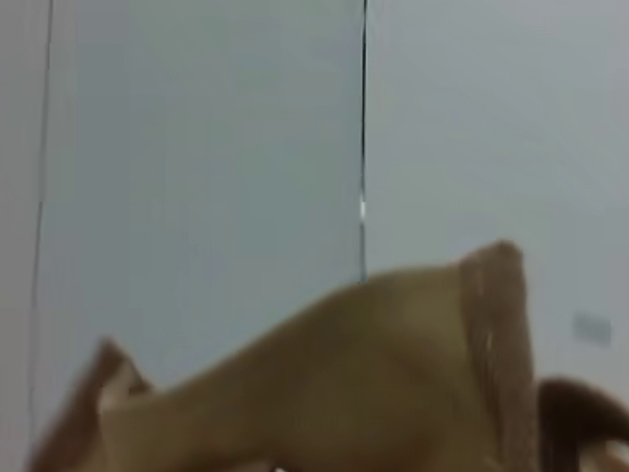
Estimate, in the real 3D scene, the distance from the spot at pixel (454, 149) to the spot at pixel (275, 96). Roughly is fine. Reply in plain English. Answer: The spot at pixel (454, 149) and the spot at pixel (275, 96) are 0.17 meters apart.
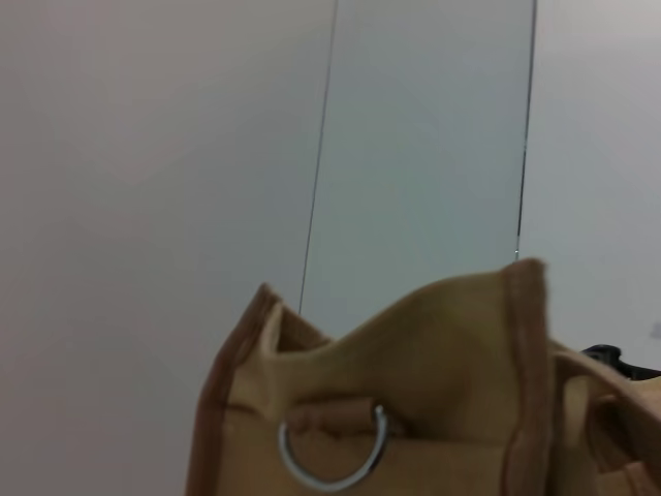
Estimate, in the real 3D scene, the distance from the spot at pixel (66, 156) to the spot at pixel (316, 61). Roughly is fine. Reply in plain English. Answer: The spot at pixel (66, 156) and the spot at pixel (316, 61) are 0.29 meters apart.
